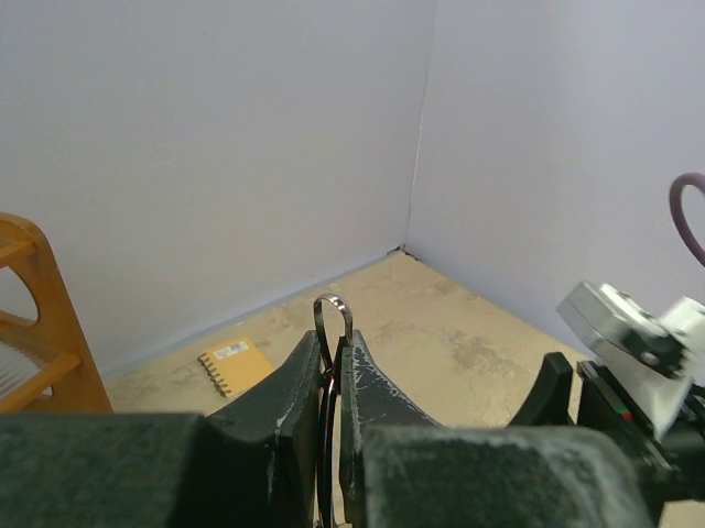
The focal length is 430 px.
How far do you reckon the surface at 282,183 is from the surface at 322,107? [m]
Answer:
about 0.141 metres
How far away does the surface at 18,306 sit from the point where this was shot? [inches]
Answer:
about 20.4 inches
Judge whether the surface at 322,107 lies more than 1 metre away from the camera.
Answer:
no
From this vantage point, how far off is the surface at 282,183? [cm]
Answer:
about 72.1 centimetres
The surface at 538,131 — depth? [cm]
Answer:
about 70.0 centimetres
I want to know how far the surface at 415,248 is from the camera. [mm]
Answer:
about 1007 millimetres
